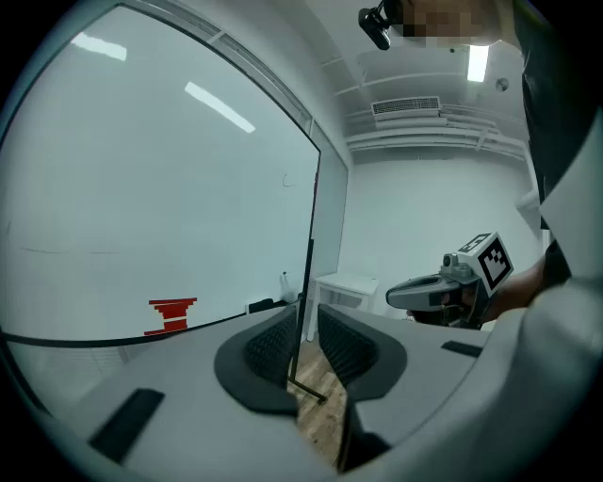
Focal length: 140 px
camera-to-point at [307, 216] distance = 81.6 cm
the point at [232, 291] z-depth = 44.0 cm
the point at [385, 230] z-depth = 212.1 cm
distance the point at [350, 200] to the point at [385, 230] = 80.5 cm
